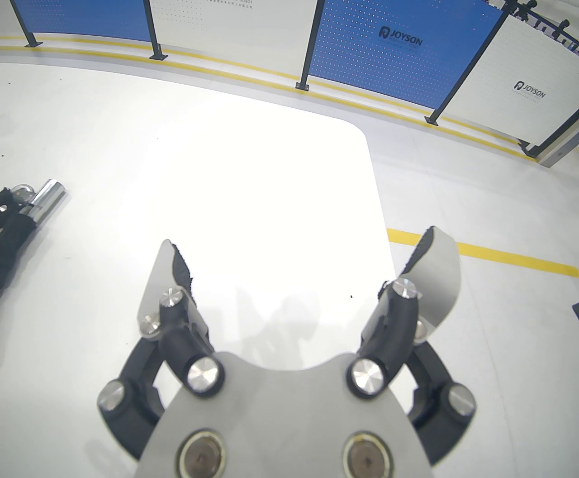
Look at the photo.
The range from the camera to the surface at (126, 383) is 0.067 meters.
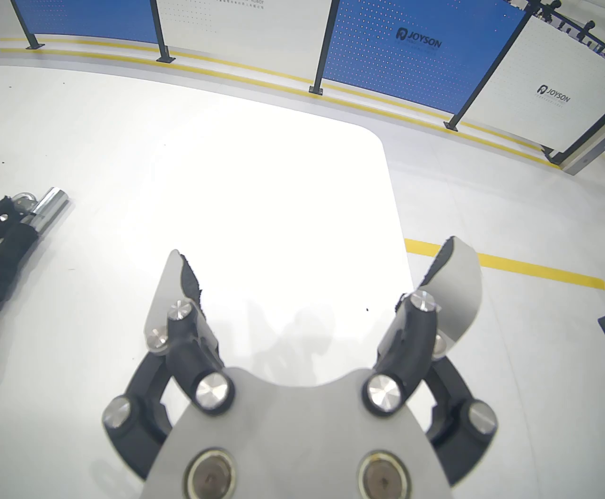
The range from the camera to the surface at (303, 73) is 2.139 meters.
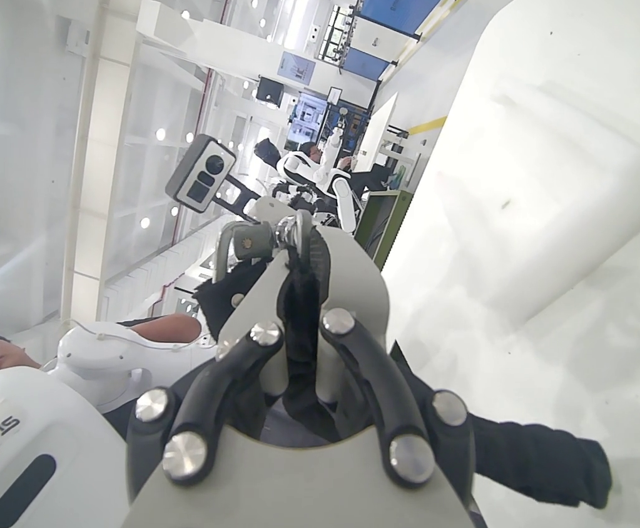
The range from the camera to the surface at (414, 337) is 0.475 meters.
